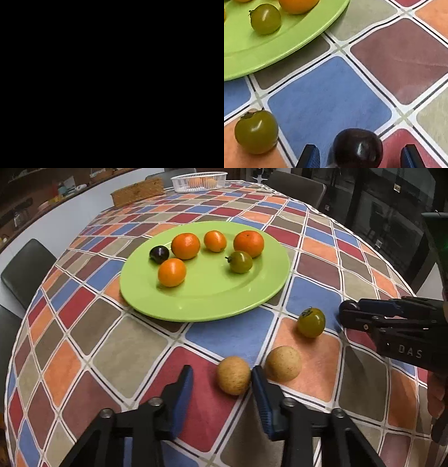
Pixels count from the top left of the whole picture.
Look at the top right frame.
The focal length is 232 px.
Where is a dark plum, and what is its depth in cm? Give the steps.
Location: (358, 150)
Opposite edges: (333, 157), (382, 144)
Size in the image = √((382 − 333)² + (157 − 144)²) = 51 px
Physical size ≈ 2.8 cm
Depth = focal length × physical size ÷ size in the image = 232 × 2.8 ÷ 51 = 12.7 cm
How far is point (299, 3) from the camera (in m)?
0.187
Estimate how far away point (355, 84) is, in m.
0.166
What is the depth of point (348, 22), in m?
0.203
